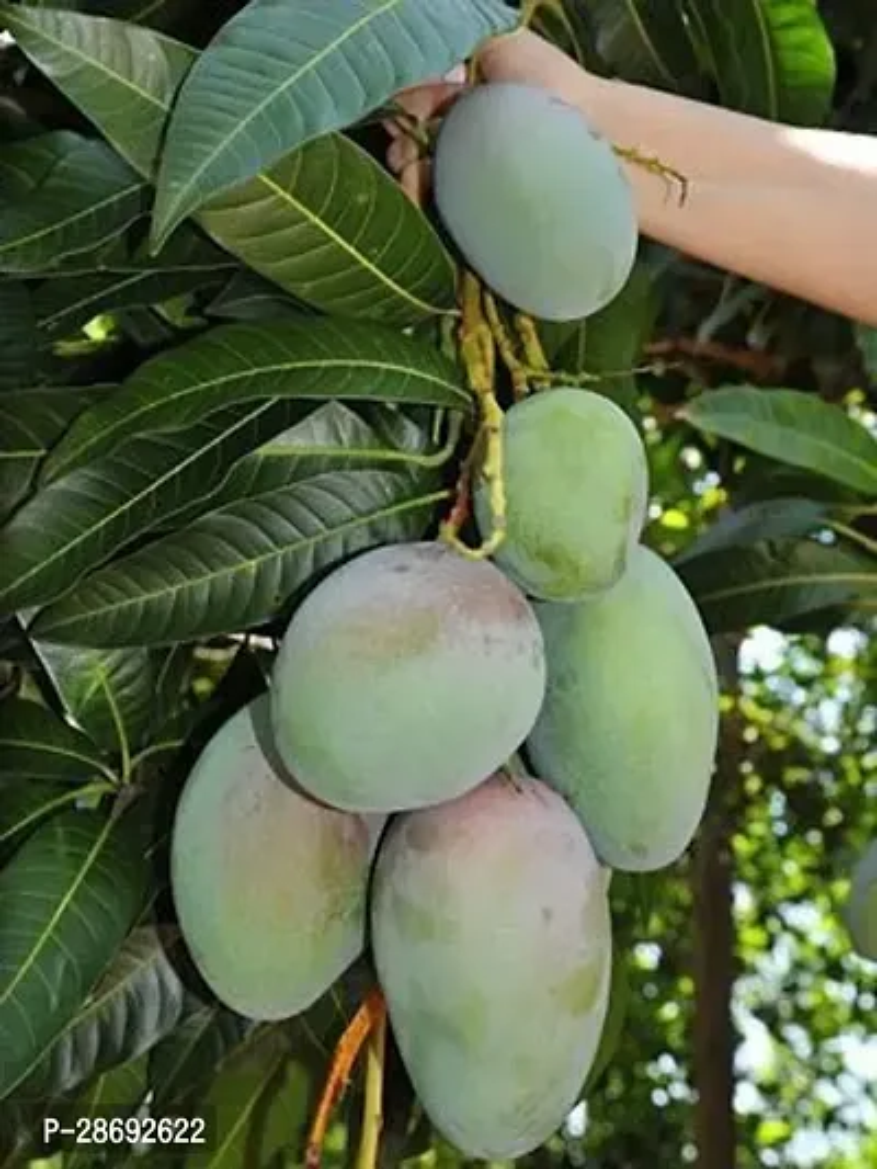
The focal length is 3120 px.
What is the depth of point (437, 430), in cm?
132.9
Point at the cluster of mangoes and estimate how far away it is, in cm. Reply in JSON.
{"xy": [470, 727], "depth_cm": 112.2}
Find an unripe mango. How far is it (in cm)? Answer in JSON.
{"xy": [494, 961], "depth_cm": 113.5}
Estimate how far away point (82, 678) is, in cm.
143.3
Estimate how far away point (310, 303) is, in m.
1.296
